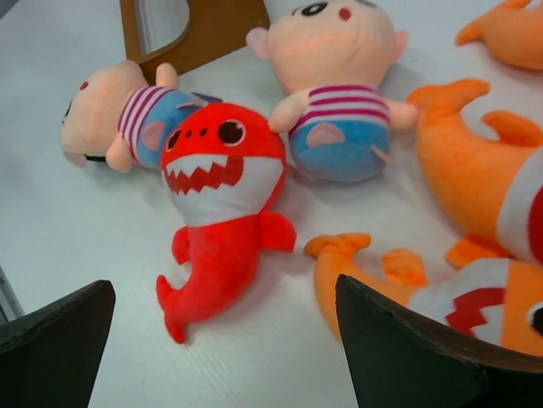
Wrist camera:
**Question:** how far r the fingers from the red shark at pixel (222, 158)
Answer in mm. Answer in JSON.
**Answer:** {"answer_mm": 183}

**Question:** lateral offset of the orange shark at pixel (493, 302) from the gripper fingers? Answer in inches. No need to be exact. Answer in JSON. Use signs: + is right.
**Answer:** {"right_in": 6}

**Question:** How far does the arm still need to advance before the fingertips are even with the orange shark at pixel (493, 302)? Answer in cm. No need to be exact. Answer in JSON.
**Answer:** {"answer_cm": 3}

